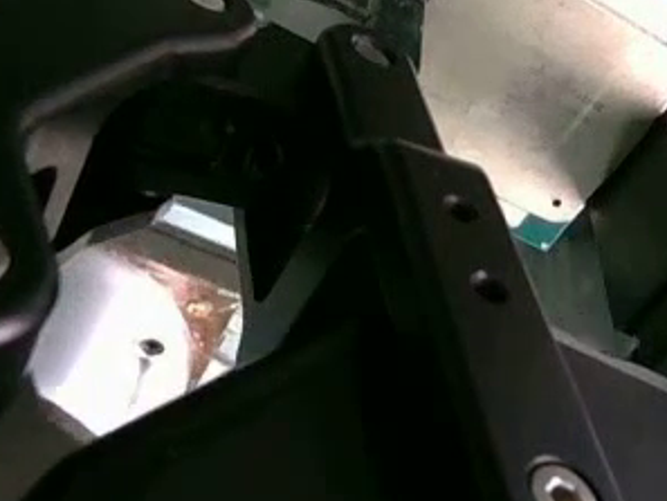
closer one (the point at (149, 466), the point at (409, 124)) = The point at (149, 466).
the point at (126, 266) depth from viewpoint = 0.47 metres.
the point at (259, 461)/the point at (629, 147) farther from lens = The point at (629, 147).
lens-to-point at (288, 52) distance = 0.12 metres.
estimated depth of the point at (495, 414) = 0.07 metres.
